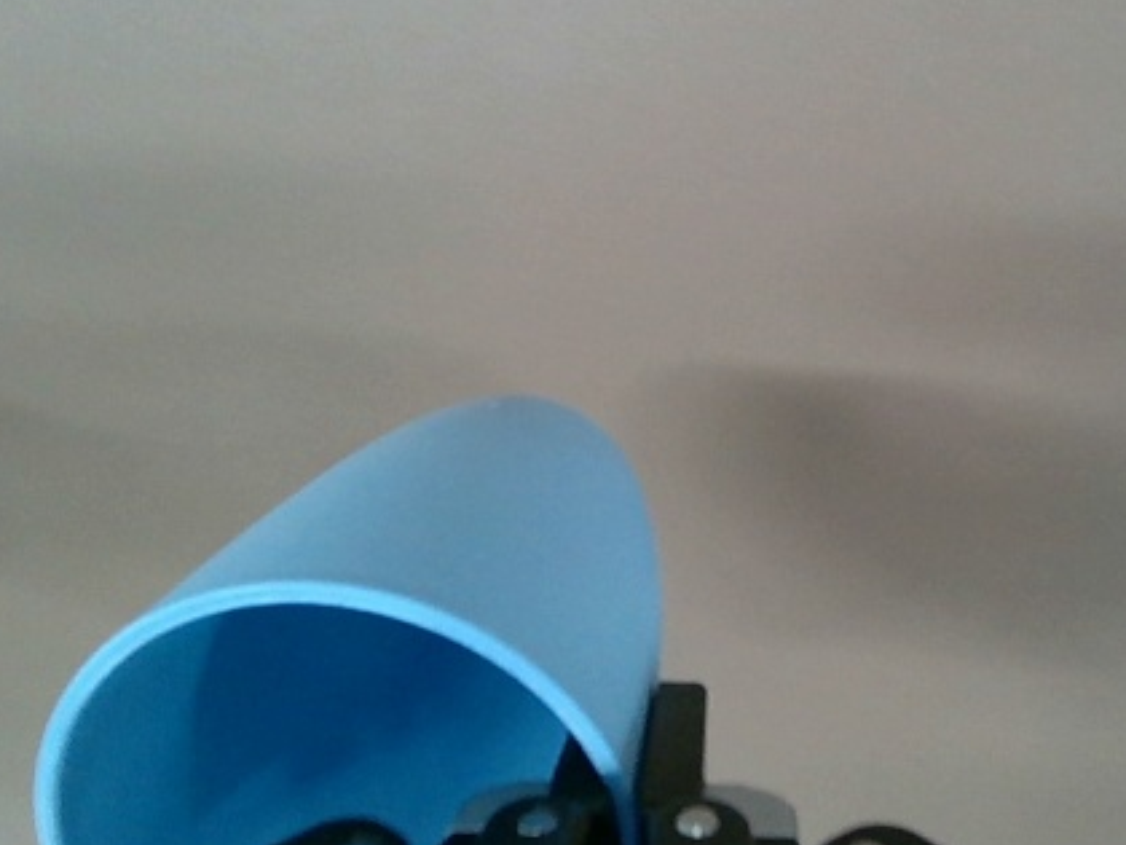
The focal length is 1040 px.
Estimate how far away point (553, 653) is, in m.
0.119
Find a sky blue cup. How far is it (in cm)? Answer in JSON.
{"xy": [392, 653], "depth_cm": 18.4}
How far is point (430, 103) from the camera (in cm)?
31.4
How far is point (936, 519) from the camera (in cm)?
32.9
